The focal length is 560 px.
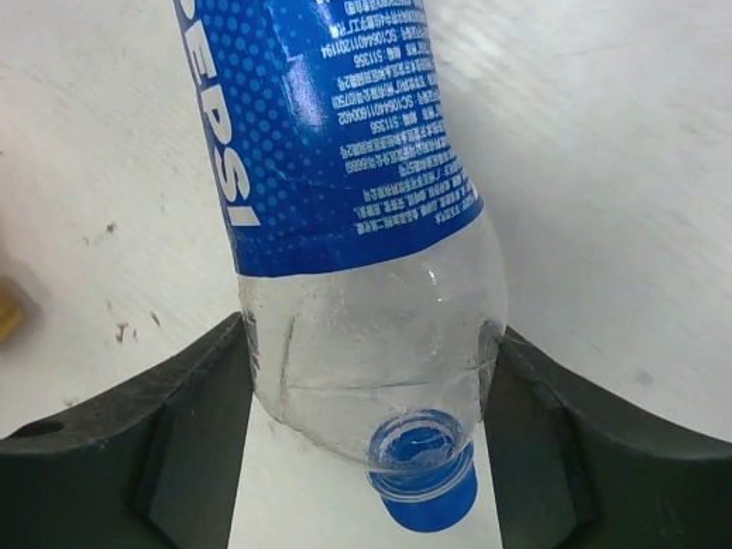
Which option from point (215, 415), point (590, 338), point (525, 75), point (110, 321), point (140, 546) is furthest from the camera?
point (110, 321)

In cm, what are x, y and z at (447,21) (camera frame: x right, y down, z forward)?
(2.7, -8.2, 17.7)

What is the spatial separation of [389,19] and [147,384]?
0.07m

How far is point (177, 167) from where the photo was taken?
0.664 ft

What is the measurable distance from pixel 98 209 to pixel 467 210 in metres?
0.16

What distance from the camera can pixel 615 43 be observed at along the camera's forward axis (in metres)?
0.17

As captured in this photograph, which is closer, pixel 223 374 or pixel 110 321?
pixel 223 374

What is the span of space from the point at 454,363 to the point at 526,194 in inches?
3.65

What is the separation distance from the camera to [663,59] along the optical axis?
172mm

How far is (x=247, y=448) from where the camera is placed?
23.1cm

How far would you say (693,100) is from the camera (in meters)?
0.17

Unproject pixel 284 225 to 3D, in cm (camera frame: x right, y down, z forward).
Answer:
(-1.5, -0.9, 10.0)

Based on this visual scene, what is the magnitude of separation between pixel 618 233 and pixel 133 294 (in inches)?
7.16

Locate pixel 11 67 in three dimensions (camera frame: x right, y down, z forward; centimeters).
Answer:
(-12.8, -7.5, 20.1)

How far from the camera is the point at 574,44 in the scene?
174mm

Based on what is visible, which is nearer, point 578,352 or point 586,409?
point 586,409

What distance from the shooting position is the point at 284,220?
100mm

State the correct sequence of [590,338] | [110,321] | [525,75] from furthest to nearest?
[110,321] > [590,338] > [525,75]

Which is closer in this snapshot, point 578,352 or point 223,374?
point 223,374

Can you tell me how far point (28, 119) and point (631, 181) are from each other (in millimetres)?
217

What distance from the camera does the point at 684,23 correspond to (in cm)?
16.8

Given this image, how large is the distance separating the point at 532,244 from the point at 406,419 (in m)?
0.10

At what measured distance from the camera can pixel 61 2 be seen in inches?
7.55
